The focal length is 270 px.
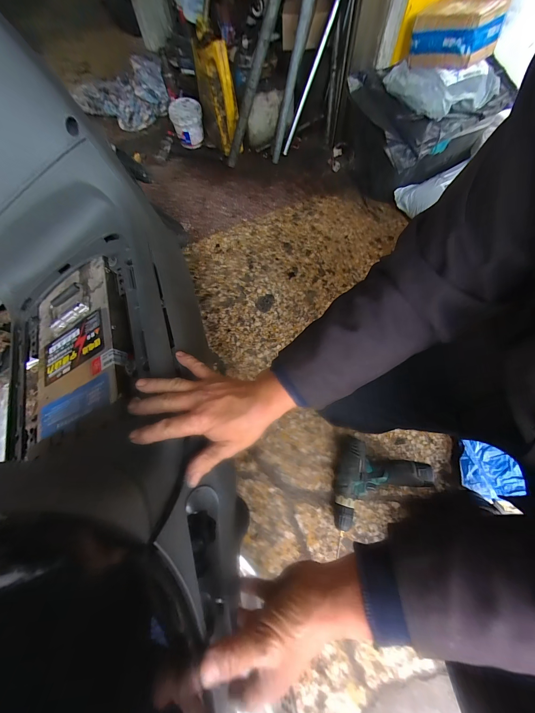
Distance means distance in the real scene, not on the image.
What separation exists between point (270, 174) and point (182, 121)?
0.38 m

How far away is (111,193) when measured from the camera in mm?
433

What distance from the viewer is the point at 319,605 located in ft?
0.77

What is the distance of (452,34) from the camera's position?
69.1 cm

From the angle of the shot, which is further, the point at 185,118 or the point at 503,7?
the point at 185,118

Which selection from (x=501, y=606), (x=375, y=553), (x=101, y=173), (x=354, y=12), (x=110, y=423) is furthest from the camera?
(x=354, y=12)

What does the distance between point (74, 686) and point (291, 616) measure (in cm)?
19.9

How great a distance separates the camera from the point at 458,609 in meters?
0.21

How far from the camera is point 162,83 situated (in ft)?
3.64

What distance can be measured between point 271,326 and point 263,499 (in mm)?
455

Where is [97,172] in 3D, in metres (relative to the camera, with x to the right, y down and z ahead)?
(-0.260, -0.282, 0.412)

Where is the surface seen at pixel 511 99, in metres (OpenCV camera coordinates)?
(0.731, -0.770, 0.805)

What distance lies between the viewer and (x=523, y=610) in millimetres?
195

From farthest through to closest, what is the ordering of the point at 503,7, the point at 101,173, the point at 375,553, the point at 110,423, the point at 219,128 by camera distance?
the point at 219,128 > the point at 503,7 > the point at 101,173 > the point at 110,423 > the point at 375,553

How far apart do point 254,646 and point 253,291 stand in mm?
764

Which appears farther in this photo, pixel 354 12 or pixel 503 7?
pixel 354 12

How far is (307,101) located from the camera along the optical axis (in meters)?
1.03

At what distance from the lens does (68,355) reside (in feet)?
1.45

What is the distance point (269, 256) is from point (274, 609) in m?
0.86

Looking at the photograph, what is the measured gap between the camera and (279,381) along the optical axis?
0.30 metres

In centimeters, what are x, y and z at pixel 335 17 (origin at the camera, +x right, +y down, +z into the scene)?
(21.7, -108.3, 85.9)

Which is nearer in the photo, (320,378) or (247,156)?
(320,378)

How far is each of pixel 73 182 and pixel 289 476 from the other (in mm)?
698
